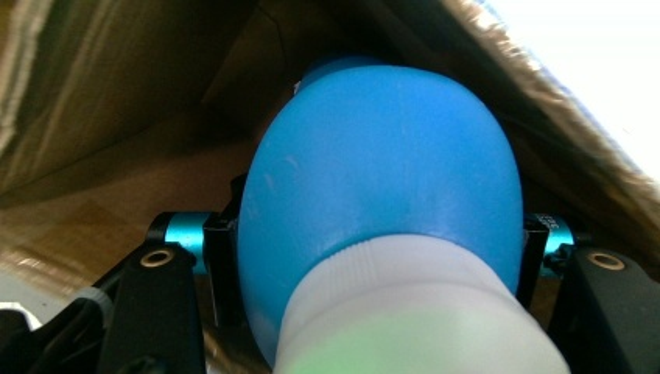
Where along the depth axis is the spot at (22, 204), counting from the camera? Use cm. Answer in JSON.
Answer:
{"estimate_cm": 8.3}
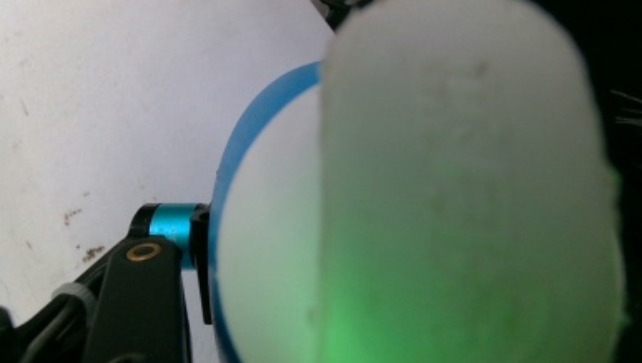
Where along the depth axis is the spot at (54, 124), counting from the camera? Use cm. Answer in JSON.
Answer:
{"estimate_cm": 27.4}
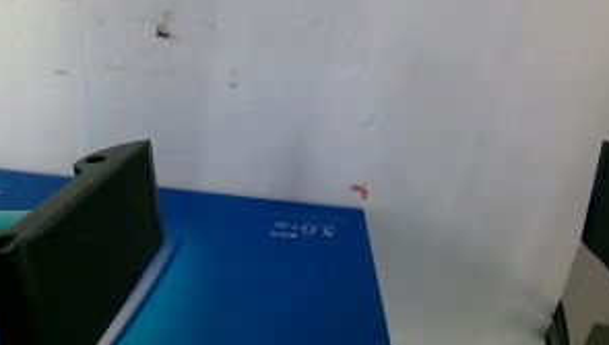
Where along the depth axis is the spot at (523, 44), counting from the camera? Use cm. Answer in JSON.
Answer:
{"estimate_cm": 22.6}
